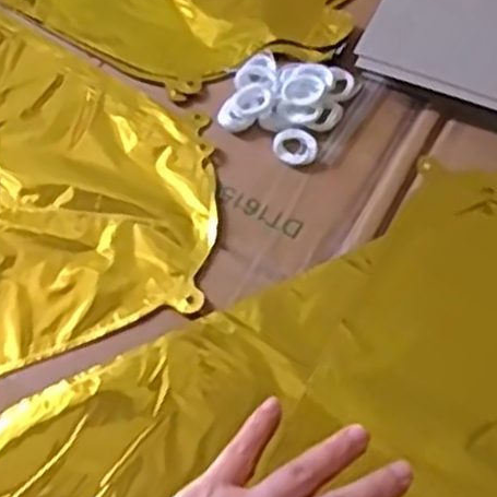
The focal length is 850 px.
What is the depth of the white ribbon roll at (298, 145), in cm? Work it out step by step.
Edges: (272, 147), (318, 147)
Physical span ≈ 2.9 cm
Span in pixels = 318 - 272 = 46 px
Depth = focal length × physical span / span in pixels = 850 × 2.9 / 46 = 53.6 cm
